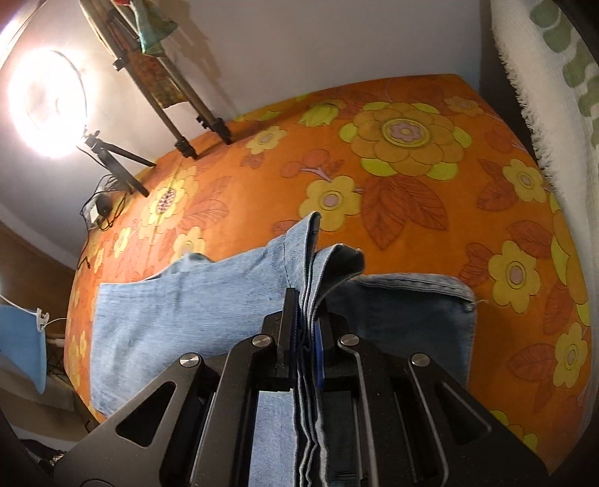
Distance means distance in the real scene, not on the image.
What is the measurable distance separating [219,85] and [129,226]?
35.1 centimetres

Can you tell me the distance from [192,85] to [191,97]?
0.259ft

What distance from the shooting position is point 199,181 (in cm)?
35.3

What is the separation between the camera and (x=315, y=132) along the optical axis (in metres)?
0.305

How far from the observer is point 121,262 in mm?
357

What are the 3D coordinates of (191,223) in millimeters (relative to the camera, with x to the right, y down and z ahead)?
(-158, -25, 310)

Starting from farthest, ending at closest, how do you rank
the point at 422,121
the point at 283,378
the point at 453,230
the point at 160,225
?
1. the point at 160,225
2. the point at 422,121
3. the point at 453,230
4. the point at 283,378

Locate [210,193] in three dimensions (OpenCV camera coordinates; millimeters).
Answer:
(-135, -72, 325)

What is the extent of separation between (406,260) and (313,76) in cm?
36.0

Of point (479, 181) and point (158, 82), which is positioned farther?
point (158, 82)

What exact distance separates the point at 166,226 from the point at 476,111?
53.0cm

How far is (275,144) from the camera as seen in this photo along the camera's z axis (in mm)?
323

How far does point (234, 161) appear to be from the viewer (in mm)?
341

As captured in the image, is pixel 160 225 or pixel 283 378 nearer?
pixel 283 378

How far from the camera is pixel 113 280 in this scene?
1.130ft

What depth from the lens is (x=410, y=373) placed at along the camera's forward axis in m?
0.061

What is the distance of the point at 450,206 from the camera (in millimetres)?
189
